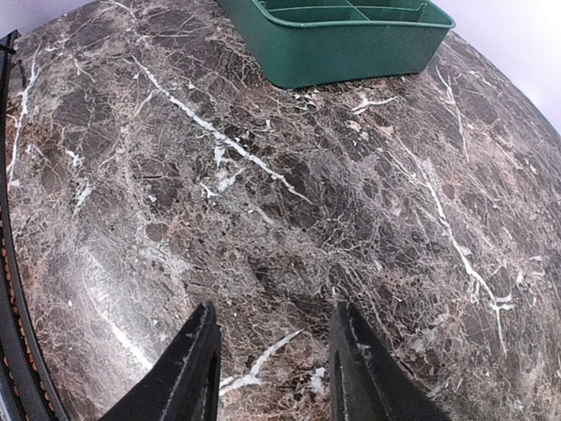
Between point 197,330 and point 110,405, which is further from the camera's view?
point 110,405

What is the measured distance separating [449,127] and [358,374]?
0.325 meters

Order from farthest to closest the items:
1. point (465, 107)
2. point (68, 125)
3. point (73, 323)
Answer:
point (465, 107), point (68, 125), point (73, 323)

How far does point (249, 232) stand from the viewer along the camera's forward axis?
0.717ft

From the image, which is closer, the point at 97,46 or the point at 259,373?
the point at 259,373

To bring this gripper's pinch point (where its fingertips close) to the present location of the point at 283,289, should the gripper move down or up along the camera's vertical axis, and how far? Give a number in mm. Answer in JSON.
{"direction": "down", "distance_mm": 24}

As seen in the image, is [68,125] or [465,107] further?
[465,107]

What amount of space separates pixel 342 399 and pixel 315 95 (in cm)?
27.9

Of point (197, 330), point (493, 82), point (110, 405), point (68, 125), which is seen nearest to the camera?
point (197, 330)

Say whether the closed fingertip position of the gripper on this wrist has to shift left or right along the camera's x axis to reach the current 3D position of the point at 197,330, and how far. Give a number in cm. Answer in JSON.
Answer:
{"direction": "left", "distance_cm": 1.8}

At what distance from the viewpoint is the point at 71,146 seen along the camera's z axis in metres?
0.242

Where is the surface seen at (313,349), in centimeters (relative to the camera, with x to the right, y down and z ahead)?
(2.8, 9.2, 18.5)

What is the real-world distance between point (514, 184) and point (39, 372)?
1.591 feet

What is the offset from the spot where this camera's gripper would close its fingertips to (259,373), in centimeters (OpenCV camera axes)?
(-0.9, 7.5, 9.5)

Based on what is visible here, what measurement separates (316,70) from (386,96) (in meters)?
0.090

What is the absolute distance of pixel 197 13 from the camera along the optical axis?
1.172 ft

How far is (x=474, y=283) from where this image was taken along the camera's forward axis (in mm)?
211

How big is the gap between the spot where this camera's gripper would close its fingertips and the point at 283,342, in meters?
0.120

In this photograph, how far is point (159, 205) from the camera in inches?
8.76

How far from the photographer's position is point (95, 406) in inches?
5.98

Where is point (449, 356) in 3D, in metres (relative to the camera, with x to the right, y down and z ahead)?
(0.136, 0.111, 0.184)

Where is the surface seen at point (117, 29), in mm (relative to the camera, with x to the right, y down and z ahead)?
(-220, -260, 337)

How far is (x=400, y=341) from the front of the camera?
18.9 cm

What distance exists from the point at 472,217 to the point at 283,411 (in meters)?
0.232

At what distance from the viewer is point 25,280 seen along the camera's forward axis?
18.4 cm

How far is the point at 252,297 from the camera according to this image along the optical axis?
0.649 feet

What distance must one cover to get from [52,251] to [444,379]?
0.322 metres
